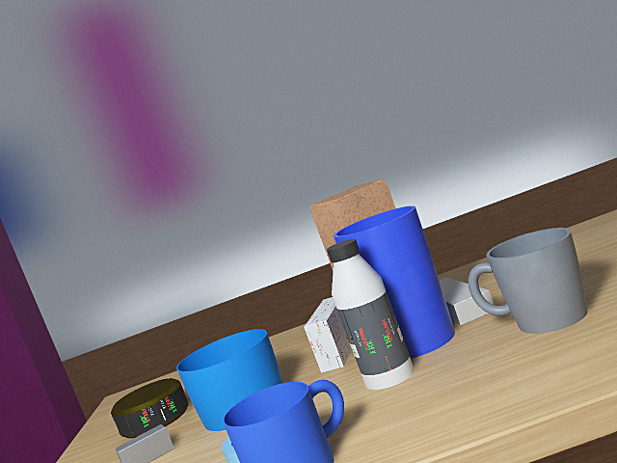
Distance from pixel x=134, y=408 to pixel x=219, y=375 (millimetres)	145 mm
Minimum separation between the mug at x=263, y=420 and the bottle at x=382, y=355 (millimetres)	80 mm
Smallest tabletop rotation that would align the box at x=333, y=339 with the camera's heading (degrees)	17 deg
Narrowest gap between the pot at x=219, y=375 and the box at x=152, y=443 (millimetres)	36 mm
